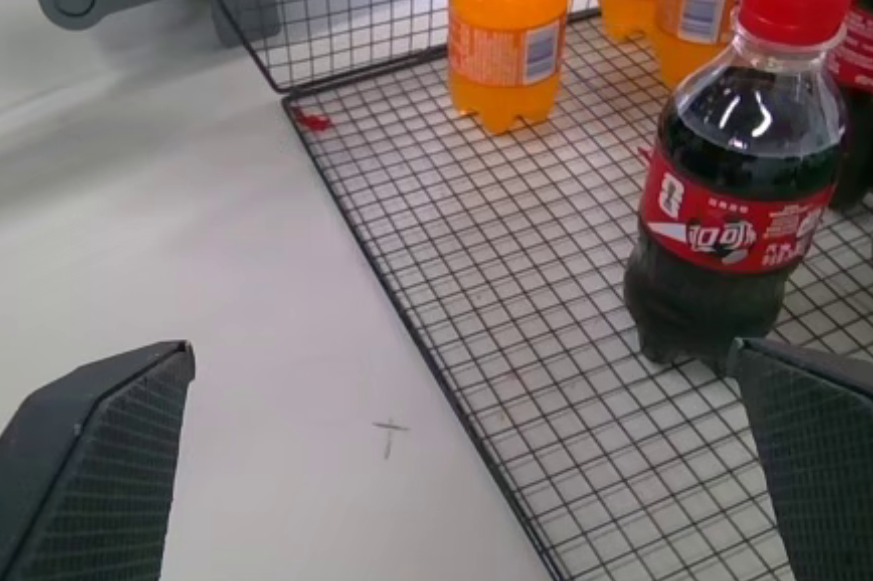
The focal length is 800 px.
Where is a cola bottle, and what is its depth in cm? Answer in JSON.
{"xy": [741, 175], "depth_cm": 25.3}
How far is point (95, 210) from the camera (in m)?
0.418
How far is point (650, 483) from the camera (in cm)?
29.4
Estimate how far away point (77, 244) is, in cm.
40.0
